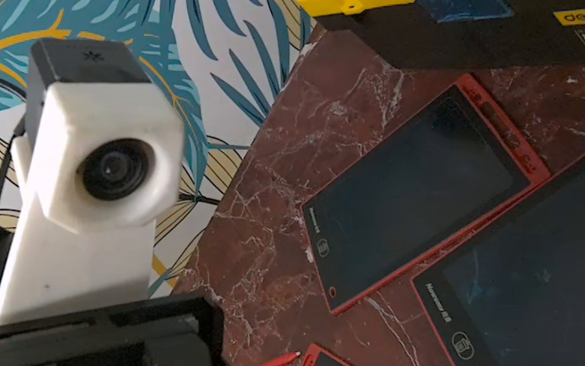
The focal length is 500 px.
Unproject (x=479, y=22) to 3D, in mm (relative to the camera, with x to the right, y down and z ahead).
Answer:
(146, -124, 461)

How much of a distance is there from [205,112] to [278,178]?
176mm

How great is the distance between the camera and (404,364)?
1.530ft

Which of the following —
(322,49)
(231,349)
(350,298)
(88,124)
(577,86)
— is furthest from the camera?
(322,49)

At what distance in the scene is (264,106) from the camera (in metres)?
0.846

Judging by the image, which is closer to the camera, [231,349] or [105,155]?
[105,155]

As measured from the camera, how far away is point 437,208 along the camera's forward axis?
0.508 metres

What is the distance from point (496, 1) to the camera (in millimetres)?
405

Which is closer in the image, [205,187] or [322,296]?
[322,296]

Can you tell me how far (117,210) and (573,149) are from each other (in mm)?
415

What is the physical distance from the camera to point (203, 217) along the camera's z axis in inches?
31.95

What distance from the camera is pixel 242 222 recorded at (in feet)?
2.308

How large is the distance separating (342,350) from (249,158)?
12.94 inches

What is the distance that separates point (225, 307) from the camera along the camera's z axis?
646mm

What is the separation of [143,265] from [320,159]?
49.0cm

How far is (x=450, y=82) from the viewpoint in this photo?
566 mm

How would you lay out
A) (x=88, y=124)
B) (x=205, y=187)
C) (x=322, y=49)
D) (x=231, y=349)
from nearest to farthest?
(x=88, y=124)
(x=231, y=349)
(x=322, y=49)
(x=205, y=187)

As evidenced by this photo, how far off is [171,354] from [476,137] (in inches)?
16.72

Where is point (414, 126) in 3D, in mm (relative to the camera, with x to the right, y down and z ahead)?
(119, -56, 570)

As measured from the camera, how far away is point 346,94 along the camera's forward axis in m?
0.670

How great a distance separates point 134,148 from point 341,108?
551 mm

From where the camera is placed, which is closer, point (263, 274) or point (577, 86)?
point (577, 86)

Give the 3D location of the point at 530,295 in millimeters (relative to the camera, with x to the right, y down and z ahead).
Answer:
(166, 76, 424)
